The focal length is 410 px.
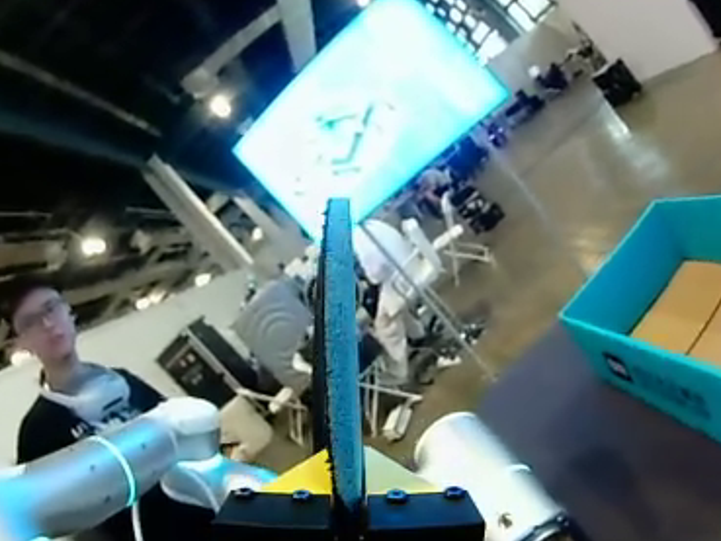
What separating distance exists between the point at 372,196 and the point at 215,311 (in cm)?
485.4

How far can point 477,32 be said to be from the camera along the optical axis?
5.989 metres

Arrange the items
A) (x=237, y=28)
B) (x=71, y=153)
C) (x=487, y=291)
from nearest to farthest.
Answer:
(x=487, y=291) < (x=71, y=153) < (x=237, y=28)

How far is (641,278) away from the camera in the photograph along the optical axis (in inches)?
23.45

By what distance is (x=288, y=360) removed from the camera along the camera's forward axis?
10.219ft

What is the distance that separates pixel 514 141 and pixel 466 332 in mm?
4117

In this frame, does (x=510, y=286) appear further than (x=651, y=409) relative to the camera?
Yes

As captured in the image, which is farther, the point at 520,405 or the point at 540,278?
the point at 540,278

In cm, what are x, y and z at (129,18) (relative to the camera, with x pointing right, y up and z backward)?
(-270.6, 307.8, -367.3)

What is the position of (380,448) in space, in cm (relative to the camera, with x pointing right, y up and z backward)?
(13.6, -119.0, -258.1)

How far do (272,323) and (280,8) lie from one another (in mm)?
4547

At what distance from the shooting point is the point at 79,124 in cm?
415.5

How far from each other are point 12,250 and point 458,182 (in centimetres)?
606.1

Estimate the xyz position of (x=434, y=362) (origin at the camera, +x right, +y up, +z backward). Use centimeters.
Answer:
(55.8, -68.2, -299.3)

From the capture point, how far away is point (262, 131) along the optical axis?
1681 millimetres

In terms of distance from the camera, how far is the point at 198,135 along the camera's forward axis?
5.983 metres

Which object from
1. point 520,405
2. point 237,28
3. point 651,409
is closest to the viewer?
point 651,409

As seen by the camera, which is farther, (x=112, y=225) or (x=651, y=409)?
(x=112, y=225)

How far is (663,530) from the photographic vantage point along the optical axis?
291 mm

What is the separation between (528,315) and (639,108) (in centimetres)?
349.1

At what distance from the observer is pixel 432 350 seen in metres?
3.057

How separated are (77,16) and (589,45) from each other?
22.395ft

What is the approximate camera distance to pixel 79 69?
12.012 feet
